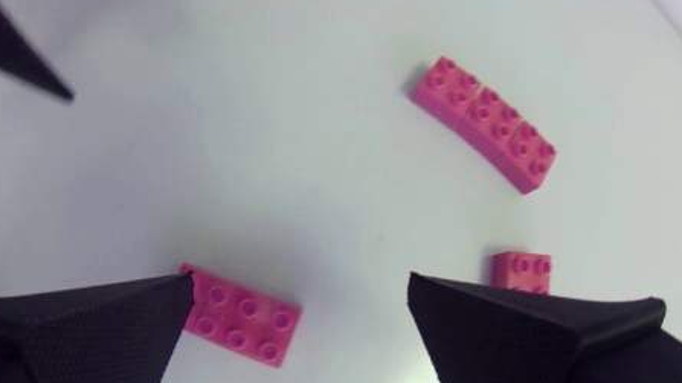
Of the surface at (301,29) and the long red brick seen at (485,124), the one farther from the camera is the surface at (301,29).
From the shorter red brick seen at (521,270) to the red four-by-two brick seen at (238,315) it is 5.7 in.
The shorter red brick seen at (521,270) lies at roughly 6.5 in from the camera.
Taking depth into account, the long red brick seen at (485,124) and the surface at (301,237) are 4.8 in apart.
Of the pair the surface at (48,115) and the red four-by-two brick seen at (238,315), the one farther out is the surface at (48,115).
